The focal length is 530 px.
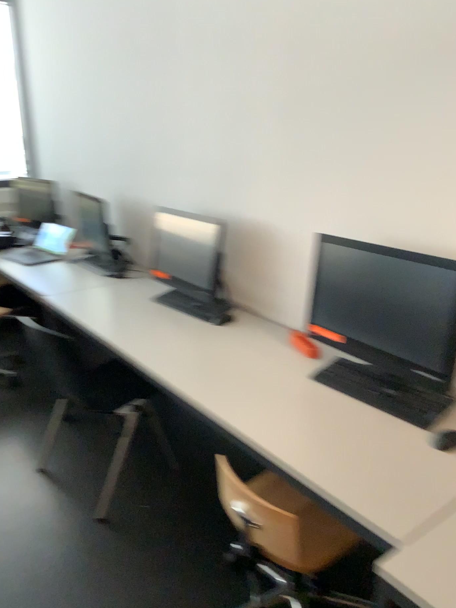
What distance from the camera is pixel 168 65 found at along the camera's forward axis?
116 inches

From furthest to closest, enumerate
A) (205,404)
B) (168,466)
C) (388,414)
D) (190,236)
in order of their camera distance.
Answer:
(190,236), (168,466), (205,404), (388,414)

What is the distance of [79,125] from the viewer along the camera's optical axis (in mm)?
4242

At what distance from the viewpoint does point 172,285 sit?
9.60 ft

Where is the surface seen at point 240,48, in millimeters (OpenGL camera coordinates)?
(55, 1174, -2415)

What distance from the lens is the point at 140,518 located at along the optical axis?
2.23 metres

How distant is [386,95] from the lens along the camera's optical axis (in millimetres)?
1811

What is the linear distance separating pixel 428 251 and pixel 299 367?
617 millimetres

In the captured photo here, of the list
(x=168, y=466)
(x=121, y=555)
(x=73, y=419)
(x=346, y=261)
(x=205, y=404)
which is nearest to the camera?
(x=205, y=404)

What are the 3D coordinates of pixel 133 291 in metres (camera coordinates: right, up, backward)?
(-0.53, 0.07, -2.93)

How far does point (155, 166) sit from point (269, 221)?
1.14 metres

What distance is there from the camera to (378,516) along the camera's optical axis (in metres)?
1.23

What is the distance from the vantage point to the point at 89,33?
12.3 feet

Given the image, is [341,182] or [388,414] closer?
[388,414]

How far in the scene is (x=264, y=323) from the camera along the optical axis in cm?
246

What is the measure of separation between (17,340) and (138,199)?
153cm

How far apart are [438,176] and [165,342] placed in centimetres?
123

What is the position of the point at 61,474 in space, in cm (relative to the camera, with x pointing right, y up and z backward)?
(-79, -81, -251)

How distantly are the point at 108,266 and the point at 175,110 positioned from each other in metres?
1.10

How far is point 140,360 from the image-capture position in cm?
213

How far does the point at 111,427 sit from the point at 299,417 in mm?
1614

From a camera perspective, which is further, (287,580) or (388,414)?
(287,580)

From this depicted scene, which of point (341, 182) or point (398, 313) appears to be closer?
point (398, 313)
